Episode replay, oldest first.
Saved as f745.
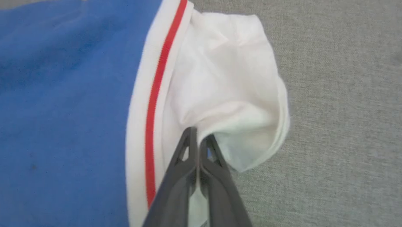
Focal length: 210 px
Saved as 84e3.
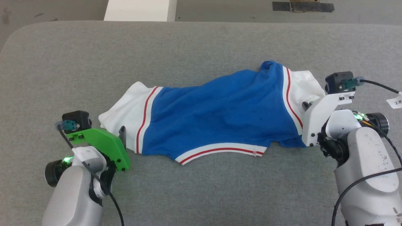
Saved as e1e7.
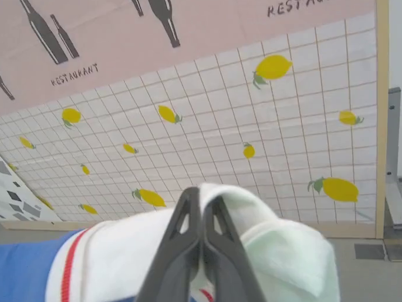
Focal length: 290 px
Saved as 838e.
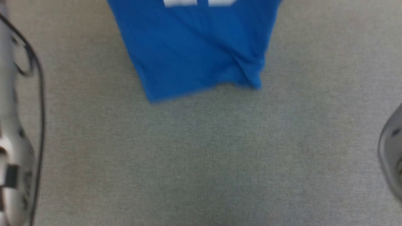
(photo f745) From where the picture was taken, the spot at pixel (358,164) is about 13.7 centimetres away.
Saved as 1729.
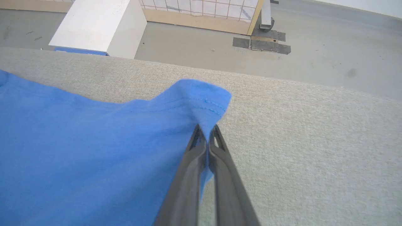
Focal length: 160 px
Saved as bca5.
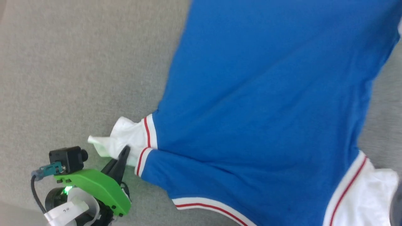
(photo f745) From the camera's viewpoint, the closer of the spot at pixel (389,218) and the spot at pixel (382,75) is the spot at pixel (389,218).
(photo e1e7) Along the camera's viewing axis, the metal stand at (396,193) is 82.4 centimetres out.
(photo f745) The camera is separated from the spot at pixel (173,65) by 12.9 centimetres.
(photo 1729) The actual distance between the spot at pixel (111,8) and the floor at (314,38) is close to 84.0 centimetres.
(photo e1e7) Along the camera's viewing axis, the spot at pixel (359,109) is 61.8 centimetres out.
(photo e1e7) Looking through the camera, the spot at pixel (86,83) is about 77.4 centimetres away.
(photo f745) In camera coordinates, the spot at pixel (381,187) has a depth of 13.4 centimetres.
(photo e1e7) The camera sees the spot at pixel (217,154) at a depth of 80.0 centimetres.
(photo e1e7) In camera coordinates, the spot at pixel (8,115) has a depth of 94.5 centimetres.
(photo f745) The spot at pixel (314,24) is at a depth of 17.0 centimetres.
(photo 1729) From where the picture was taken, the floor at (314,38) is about 67.5 centimetres away.
